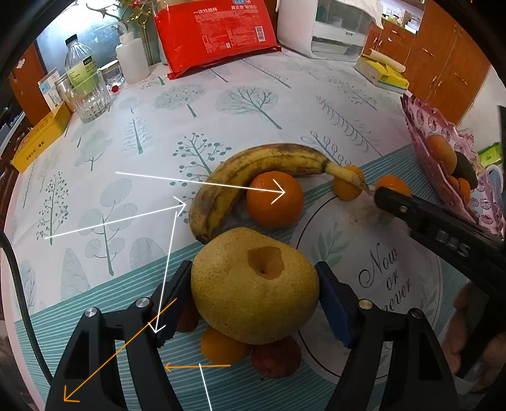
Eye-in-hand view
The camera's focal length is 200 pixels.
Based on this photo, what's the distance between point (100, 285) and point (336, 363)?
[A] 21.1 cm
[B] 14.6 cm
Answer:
A
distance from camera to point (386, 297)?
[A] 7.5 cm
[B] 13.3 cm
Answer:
B
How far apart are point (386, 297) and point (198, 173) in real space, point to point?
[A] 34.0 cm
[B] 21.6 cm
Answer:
B
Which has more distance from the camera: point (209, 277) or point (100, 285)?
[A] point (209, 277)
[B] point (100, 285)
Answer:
B
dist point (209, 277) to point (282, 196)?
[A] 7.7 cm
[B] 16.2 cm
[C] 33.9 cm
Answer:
A
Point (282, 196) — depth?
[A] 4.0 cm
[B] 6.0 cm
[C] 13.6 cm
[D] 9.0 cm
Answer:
C
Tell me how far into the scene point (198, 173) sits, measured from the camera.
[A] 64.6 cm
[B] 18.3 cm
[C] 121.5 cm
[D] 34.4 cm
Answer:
B
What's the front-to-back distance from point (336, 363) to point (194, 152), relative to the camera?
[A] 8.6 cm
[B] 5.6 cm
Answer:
A
